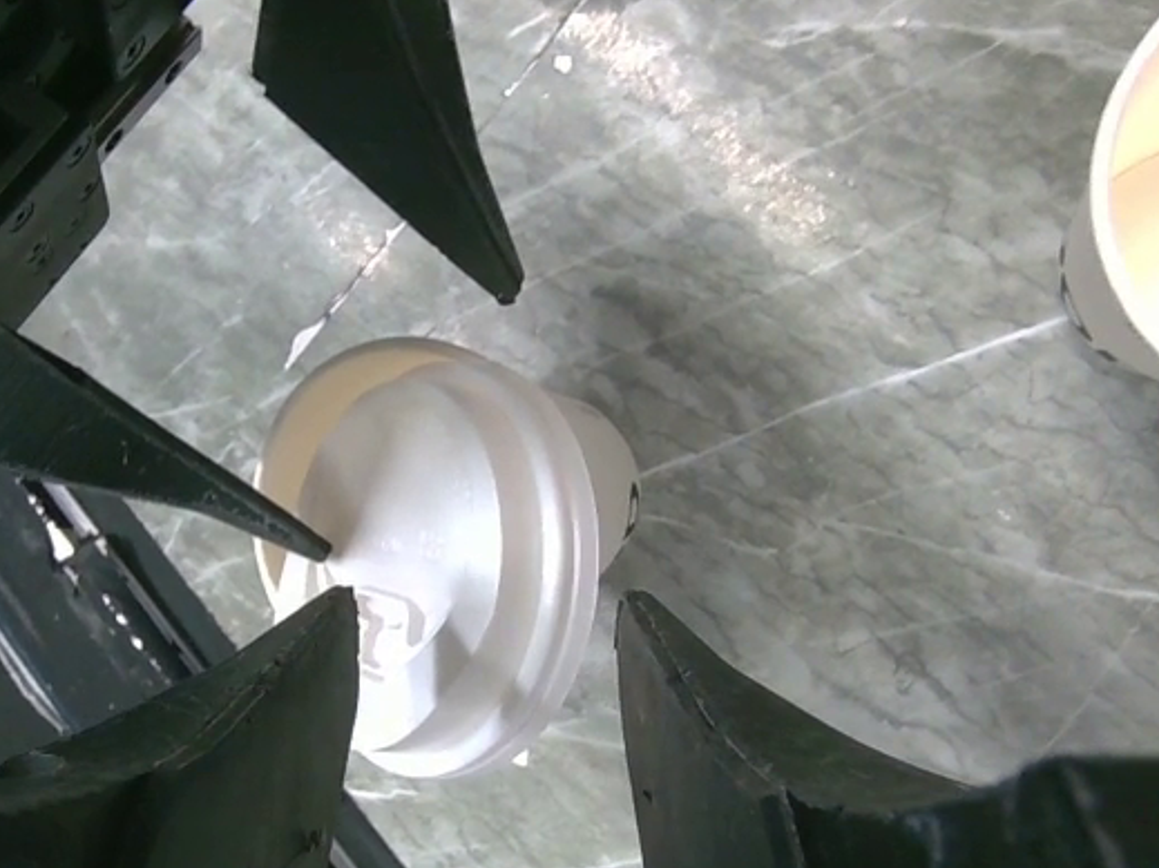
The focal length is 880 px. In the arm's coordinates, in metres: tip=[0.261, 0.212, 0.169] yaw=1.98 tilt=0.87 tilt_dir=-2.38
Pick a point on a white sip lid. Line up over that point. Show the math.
White sip lid: at (472, 494)
Where the gripper would land: (526, 589)
Offset right in the picture ~ -0.012 m
Offset up in the picture ~ 0.017 m
Picture right, in the arm's axes = (cos(yaw), sin(yaw)) = (cos(1.98), sin(1.98)) = (-0.398, 0.917)
Picture up, in the arm's axes = (-sin(yaw), cos(yaw)) = (-0.917, -0.398)
Move = offset right * picture right + offset up * picture up = -0.012 * (-0.398, 0.917) + 0.017 * (-0.917, -0.398) = (-0.011, -0.018) m
Goal = tip + move = (0.261, 0.212) + (-0.011, -0.018) = (0.250, 0.194) m
Distance to move = sqrt((-0.011)**2 + (-0.018)**2) = 0.021 m
Lined up already (within 0.02 m)? 0.021 >= 0.02, so no
